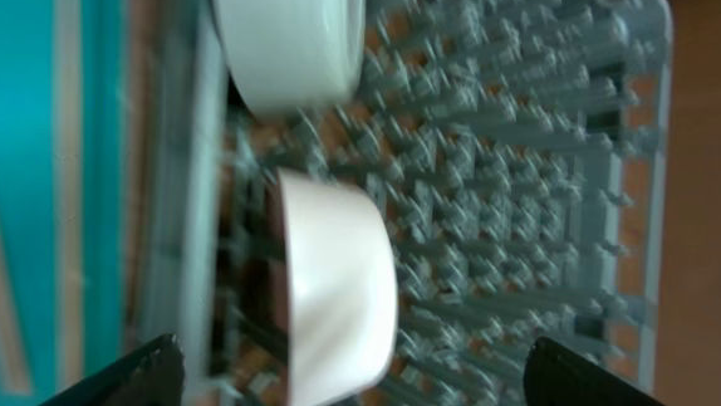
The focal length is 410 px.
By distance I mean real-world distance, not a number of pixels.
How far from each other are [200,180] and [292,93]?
60mm

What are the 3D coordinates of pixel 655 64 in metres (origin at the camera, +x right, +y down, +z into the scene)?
(0.316, -0.148, 0.442)

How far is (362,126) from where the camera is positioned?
0.317 metres

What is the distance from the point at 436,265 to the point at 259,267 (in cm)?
17.1

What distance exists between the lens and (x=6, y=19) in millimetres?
196

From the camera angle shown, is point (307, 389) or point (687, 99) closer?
point (307, 389)

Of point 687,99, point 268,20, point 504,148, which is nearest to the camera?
point 268,20

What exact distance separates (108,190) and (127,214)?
0.052ft

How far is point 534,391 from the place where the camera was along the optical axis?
0.299ft

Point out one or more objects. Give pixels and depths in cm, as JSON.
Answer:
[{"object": "white bowl", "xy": [289, 40], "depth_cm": 16.5}, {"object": "pale pink bowl", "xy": [330, 292], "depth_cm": 16.1}]

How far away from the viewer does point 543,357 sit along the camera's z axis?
88 millimetres

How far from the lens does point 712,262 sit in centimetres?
57.7

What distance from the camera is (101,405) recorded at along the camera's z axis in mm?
64

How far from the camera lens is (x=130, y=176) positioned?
0.223 m

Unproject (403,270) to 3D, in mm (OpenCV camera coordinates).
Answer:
(37, 58, 348)

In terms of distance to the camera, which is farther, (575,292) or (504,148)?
(575,292)

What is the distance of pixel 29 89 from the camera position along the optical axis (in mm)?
202

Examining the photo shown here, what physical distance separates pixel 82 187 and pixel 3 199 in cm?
3.3
